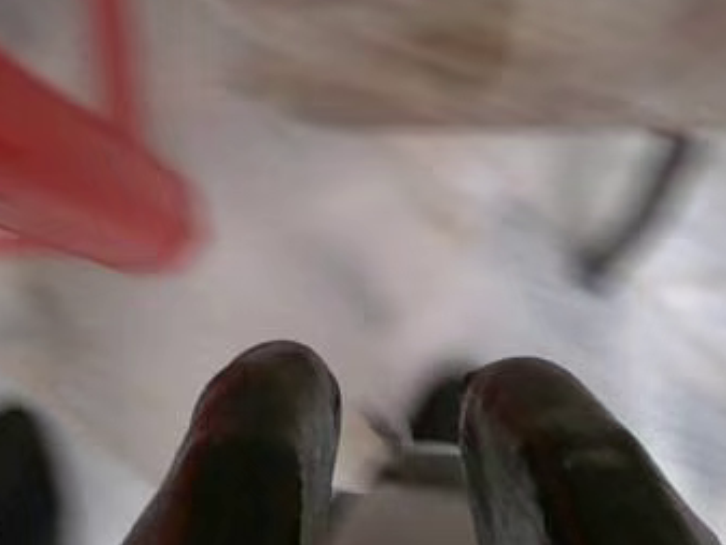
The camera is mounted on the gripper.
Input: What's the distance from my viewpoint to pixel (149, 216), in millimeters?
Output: 568 mm.
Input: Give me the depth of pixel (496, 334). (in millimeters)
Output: 626 mm.
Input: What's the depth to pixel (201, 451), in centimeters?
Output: 7.0 cm.
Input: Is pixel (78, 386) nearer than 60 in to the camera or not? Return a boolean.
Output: True
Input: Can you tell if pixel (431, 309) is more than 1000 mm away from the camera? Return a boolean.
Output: False
